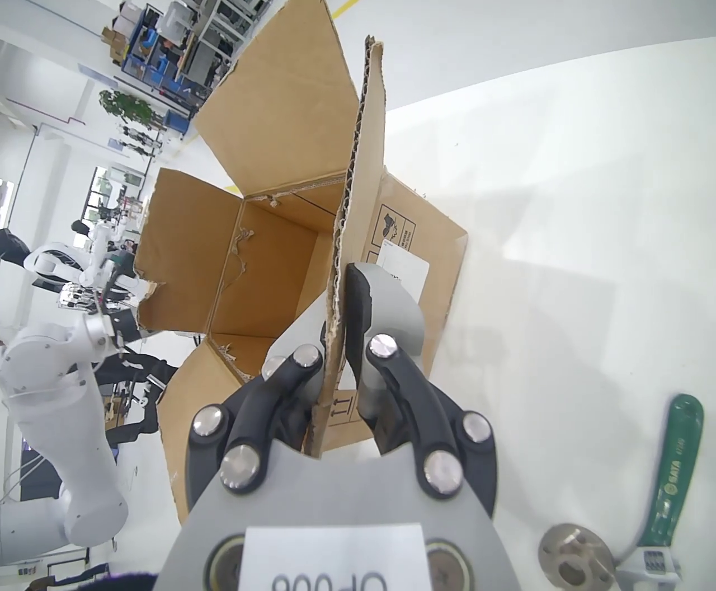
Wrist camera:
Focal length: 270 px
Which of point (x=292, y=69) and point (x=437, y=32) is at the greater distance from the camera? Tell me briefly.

I think point (x=437, y=32).

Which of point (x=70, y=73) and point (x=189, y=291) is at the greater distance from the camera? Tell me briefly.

I think point (x=70, y=73).

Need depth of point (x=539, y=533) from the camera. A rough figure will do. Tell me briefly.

Roughly 21 centimeters from the viewpoint.

